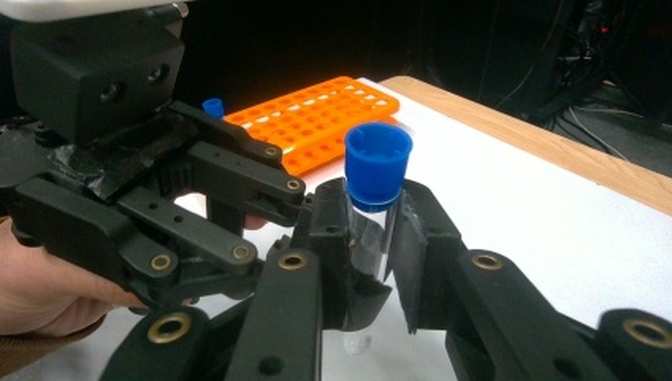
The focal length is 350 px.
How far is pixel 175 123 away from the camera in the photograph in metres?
0.137

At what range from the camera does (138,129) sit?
12.7cm

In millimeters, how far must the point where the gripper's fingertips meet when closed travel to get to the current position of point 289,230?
233

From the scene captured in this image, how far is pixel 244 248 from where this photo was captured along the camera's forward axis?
107 millimetres

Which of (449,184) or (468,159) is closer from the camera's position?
(449,184)

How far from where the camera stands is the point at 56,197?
10.3 cm

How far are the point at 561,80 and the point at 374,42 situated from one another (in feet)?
2.808

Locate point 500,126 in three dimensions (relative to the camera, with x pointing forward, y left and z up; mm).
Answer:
(487, -233, 90)

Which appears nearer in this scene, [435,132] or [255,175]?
[255,175]

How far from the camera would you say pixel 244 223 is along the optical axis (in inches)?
6.49

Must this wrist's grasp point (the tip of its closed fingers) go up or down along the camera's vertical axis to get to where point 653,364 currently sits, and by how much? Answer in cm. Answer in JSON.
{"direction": "down", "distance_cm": 1.8}

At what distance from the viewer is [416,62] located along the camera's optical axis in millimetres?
1564

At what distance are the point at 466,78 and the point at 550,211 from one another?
1.331 metres

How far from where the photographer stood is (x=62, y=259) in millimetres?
120

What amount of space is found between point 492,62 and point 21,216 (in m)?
1.588

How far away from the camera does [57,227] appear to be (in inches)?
4.13

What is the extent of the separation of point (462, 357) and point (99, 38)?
0.129 m

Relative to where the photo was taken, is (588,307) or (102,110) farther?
(588,307)

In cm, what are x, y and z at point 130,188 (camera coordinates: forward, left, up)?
(11.6, 6.9, 0.1)

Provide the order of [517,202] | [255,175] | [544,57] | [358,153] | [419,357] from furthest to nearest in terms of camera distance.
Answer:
[544,57] → [517,202] → [419,357] → [255,175] → [358,153]

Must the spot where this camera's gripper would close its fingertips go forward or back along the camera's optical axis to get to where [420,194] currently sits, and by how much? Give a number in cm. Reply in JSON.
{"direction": "back", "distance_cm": 2.4}

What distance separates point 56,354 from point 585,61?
6.507 ft

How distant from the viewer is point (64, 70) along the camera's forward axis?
0.094m

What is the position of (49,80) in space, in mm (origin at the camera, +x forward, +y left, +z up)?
(98, 82, 32)

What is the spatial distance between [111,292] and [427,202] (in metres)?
0.116

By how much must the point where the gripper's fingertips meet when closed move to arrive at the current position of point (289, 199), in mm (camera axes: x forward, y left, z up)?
(19, 26, 3)

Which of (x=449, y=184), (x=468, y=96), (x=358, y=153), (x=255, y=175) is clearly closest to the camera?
(x=358, y=153)
